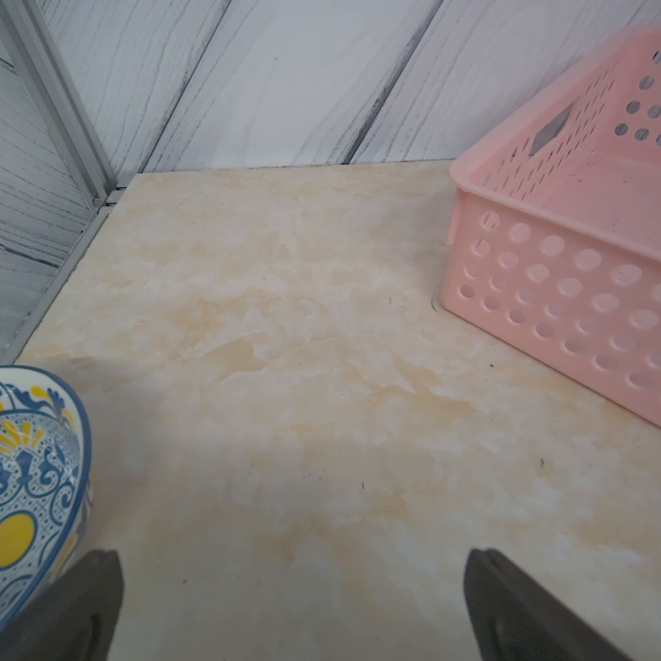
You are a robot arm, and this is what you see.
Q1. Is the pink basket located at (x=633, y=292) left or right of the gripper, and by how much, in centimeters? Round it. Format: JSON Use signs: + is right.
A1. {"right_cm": 15}

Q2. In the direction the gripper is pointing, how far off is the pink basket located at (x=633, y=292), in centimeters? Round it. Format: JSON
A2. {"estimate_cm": 9}

